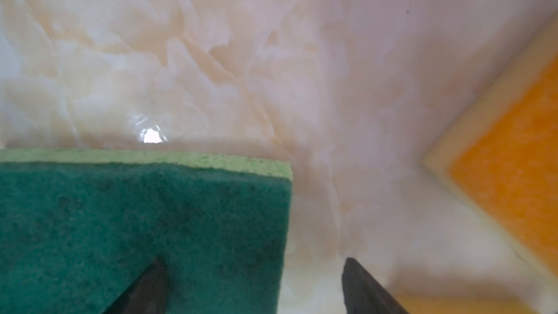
Prompt: If you use the orange sponge at pixel (508, 157) as a reference, is the green sponge at pixel (63, 220) on the left or the right in the photo?
Response: Left

Prompt: To put the orange sponge at pixel (508, 157) at the green sponge at pixel (63, 220), which way in the frame must it move? Answer with up or down.
Response: Down

